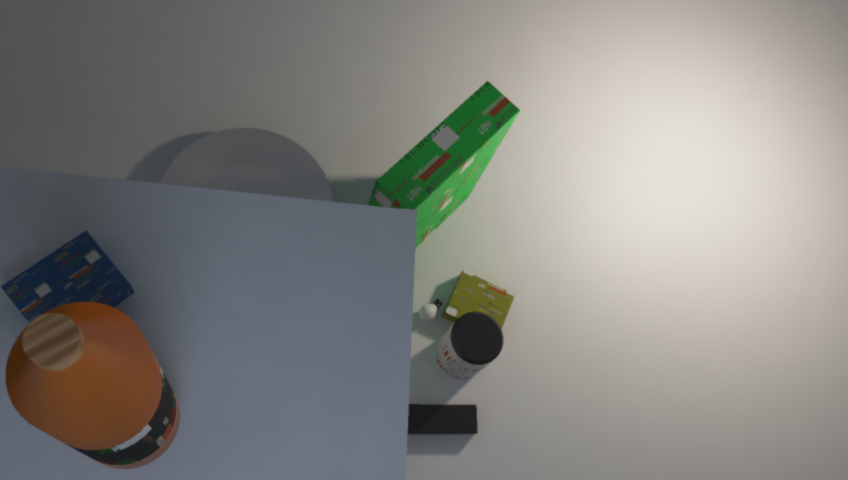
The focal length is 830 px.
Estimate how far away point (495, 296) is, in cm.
124.1
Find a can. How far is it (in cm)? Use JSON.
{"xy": [469, 345], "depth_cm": 112.1}
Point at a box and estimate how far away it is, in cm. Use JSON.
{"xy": [447, 161], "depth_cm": 101.0}
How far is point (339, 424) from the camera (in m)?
0.786
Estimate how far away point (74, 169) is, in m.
1.217
